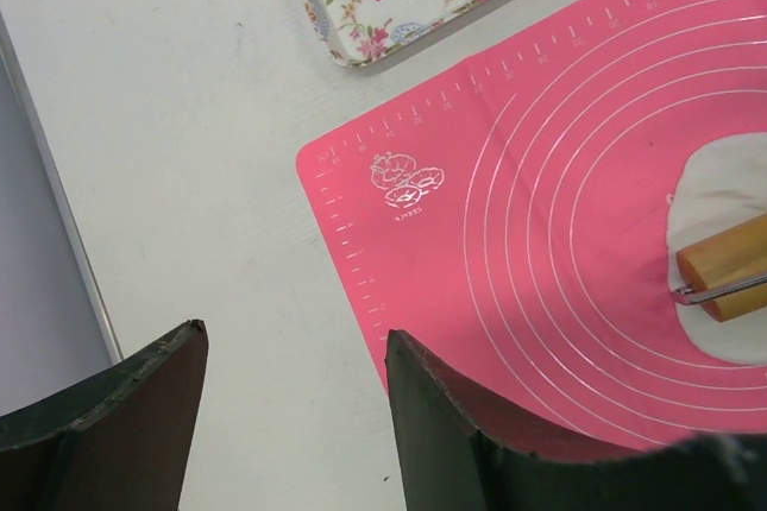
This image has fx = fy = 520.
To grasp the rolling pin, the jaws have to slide right.
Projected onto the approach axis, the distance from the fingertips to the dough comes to 131 millimetres.
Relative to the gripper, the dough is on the right.
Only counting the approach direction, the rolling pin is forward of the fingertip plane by 79 millimetres.
